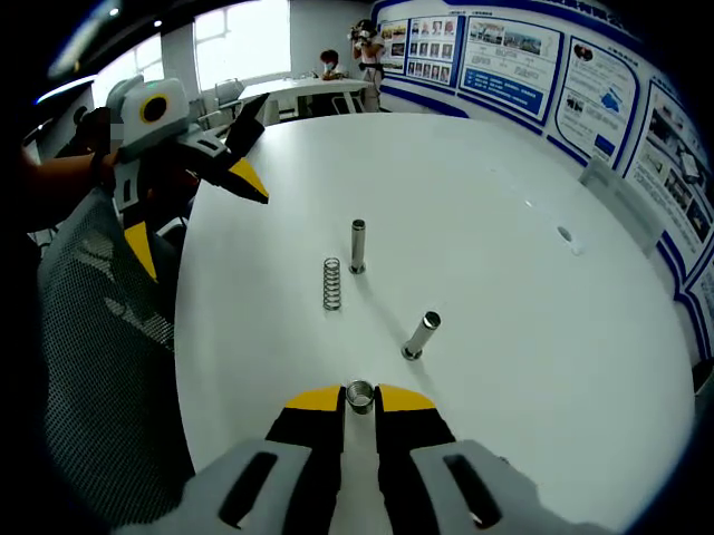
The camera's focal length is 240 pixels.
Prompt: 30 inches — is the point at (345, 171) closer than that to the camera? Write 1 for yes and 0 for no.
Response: 1

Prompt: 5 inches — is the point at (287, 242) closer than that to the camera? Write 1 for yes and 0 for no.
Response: 0

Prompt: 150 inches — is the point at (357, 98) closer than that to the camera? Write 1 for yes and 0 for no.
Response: 1

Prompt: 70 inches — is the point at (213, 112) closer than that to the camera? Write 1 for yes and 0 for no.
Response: 0

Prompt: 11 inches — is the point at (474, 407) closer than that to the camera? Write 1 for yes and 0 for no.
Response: 1

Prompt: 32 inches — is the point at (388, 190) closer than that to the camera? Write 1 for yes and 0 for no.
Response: 1

